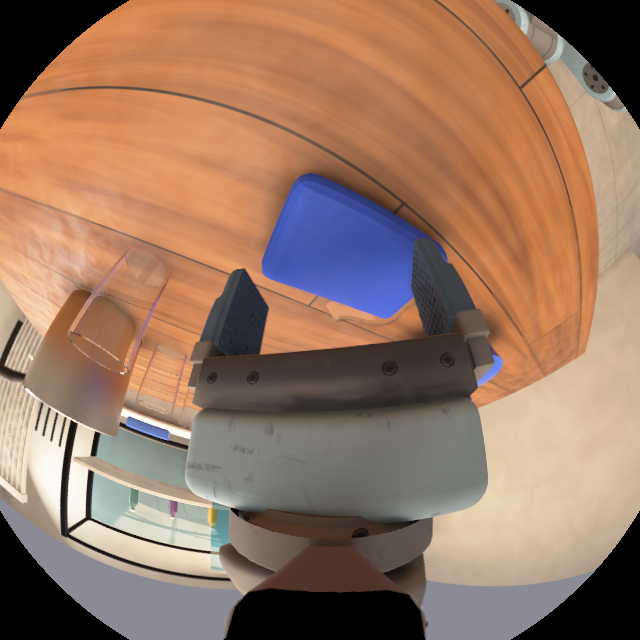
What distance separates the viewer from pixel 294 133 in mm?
104

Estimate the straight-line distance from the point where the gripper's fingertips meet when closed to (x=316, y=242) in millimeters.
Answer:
28

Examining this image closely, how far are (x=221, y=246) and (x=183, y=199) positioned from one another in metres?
0.054

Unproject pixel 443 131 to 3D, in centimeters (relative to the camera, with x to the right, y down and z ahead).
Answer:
(7.9, -12.0, 9.2)

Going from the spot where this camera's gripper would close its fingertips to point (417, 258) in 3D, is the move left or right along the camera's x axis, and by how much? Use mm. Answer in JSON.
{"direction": "right", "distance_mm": 44}

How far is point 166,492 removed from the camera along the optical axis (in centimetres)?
94.3

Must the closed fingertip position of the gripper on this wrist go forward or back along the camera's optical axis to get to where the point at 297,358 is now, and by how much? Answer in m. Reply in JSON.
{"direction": "back", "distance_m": 0.058}

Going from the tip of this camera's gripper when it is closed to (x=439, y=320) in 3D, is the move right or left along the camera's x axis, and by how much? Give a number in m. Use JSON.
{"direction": "right", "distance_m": 0.043}

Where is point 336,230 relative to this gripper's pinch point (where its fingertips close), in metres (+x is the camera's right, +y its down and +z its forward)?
(0.003, -0.030, 0.003)

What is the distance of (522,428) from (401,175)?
7.890 ft

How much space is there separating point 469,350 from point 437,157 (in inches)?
5.08

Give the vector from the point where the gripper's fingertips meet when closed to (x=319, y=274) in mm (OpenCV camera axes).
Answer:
(-7, -8, 33)

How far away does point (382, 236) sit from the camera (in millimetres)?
133

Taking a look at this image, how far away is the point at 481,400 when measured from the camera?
0.606m

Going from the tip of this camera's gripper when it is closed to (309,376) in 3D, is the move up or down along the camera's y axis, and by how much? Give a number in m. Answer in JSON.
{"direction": "down", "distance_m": 0.043}

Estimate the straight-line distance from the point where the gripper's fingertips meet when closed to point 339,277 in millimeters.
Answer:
36

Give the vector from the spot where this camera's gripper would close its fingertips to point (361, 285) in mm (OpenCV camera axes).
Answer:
(25, -1, 40)

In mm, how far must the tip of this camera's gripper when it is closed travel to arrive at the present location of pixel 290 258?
38

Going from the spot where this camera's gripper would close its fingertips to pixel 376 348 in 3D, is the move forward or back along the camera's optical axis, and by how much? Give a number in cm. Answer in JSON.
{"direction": "back", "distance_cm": 6.3}

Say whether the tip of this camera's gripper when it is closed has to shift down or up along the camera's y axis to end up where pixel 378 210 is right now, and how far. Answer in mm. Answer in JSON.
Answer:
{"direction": "up", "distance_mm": 43}
